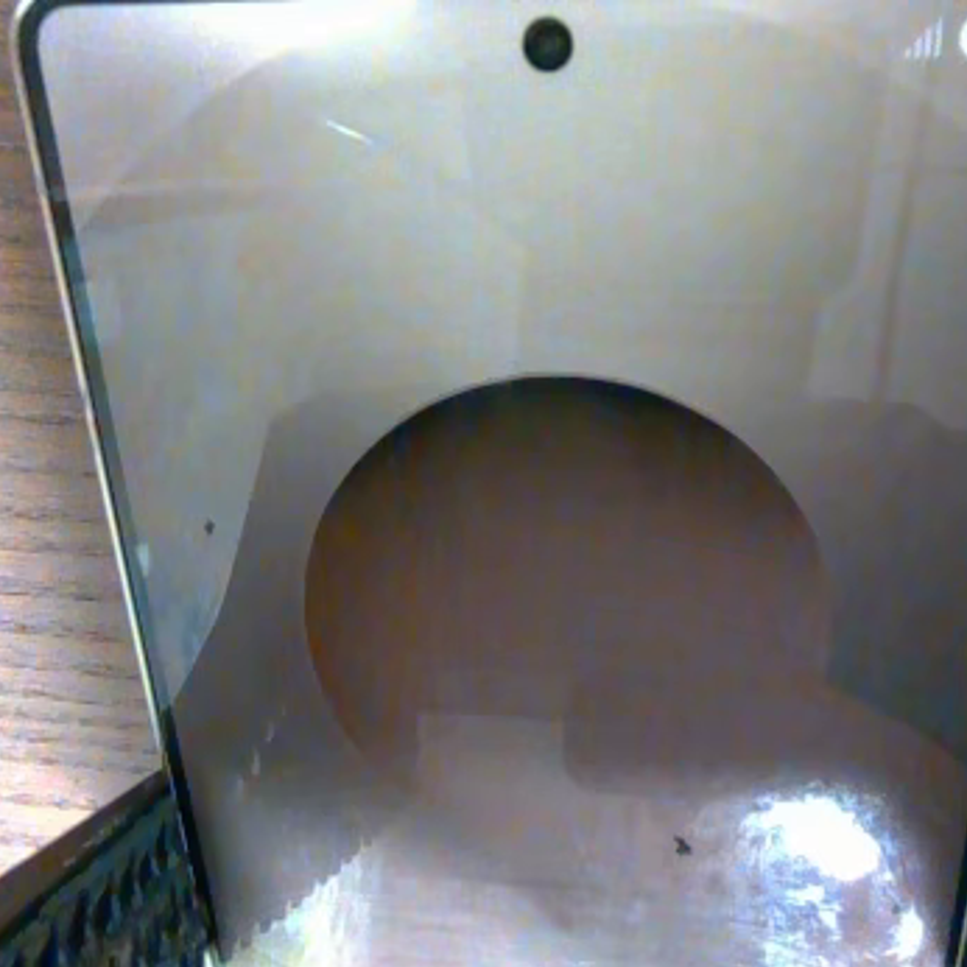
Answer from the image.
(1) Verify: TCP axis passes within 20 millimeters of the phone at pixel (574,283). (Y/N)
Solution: N
